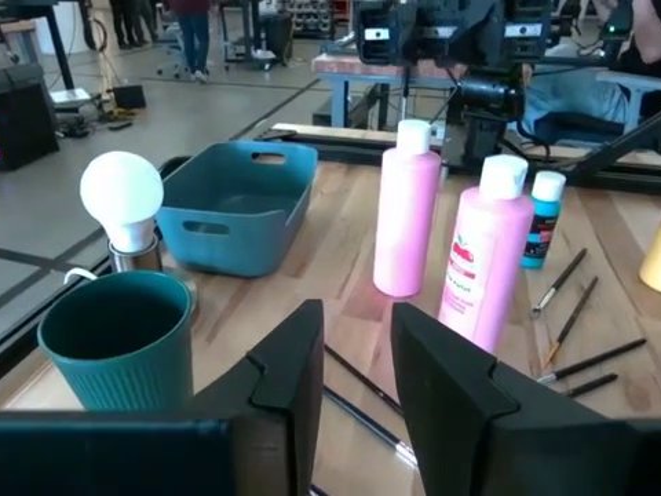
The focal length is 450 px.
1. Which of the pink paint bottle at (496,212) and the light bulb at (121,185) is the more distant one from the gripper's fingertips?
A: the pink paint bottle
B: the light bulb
B
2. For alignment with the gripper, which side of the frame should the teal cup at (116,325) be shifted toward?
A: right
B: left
A
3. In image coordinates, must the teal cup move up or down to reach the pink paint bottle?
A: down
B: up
B
